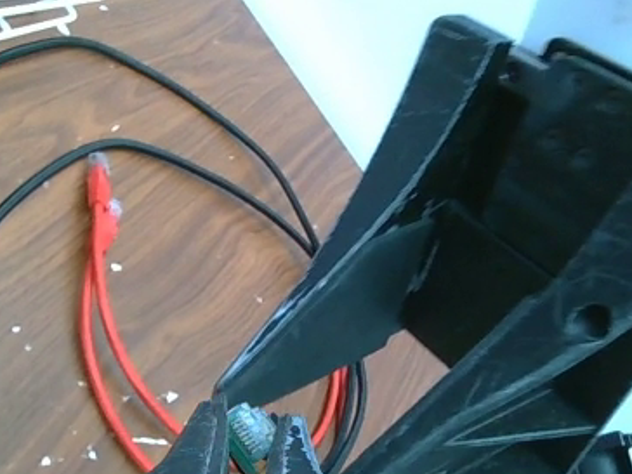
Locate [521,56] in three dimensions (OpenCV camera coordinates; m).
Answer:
(0.051, -0.045, 0.177)

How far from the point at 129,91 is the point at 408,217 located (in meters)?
0.354

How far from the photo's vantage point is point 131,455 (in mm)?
340

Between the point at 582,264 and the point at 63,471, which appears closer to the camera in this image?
the point at 582,264

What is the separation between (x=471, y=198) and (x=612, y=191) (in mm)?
40

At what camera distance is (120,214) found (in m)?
0.415

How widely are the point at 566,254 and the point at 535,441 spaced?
0.182 feet

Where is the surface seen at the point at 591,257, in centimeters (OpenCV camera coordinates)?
(6.1, 0.5, 15.3)

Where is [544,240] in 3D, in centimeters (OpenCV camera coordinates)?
(6.0, 0.1, 18.0)

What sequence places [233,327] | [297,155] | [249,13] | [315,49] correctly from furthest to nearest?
1. [315,49]
2. [249,13]
3. [297,155]
4. [233,327]

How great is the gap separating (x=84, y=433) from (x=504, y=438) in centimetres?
23.5

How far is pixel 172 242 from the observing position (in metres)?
0.447

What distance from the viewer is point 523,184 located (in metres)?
0.182

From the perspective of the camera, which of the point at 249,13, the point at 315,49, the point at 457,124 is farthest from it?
the point at 315,49

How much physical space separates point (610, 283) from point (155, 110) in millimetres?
409

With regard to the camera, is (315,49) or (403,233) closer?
(403,233)

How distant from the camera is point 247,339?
45.8 centimetres

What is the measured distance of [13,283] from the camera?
0.339 metres

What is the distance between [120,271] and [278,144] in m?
0.257

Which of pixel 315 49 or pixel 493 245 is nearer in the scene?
pixel 493 245

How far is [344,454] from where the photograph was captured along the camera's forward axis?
1.538 ft

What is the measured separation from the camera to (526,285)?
18.7cm

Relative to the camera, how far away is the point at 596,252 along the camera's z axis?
15.2cm
